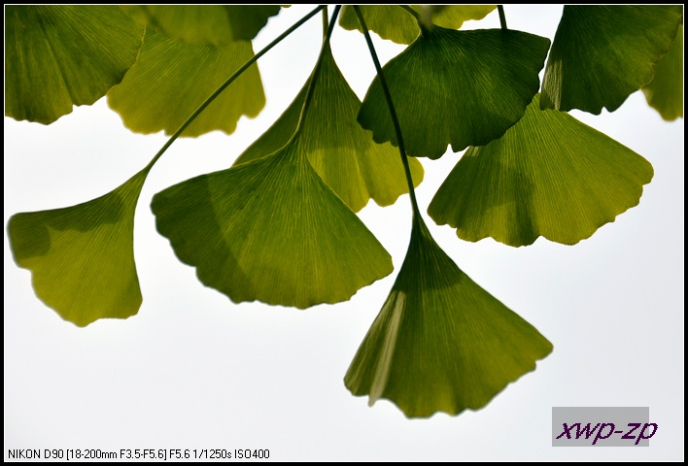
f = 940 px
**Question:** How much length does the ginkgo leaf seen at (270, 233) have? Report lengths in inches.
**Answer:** 2.6 inches

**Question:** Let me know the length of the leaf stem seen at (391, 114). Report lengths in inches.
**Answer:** 2.3 inches

